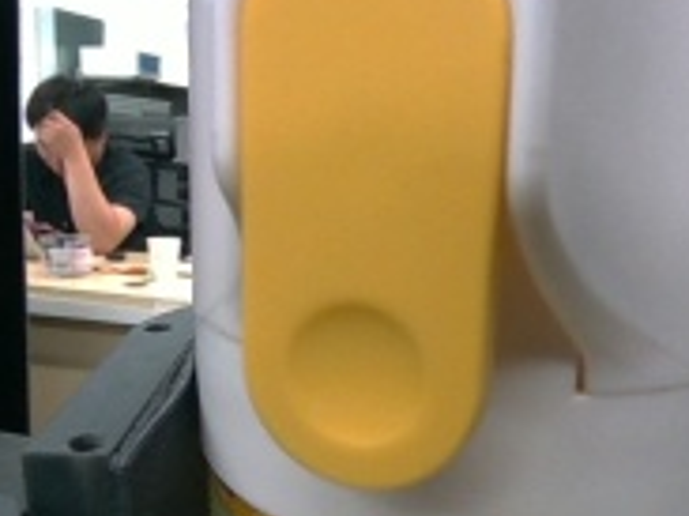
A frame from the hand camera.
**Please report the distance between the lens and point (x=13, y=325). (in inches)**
50.4 inches

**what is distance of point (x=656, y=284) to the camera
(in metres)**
0.063 metres

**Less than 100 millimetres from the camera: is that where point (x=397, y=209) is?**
yes

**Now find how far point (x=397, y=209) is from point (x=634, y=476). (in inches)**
1.2 inches

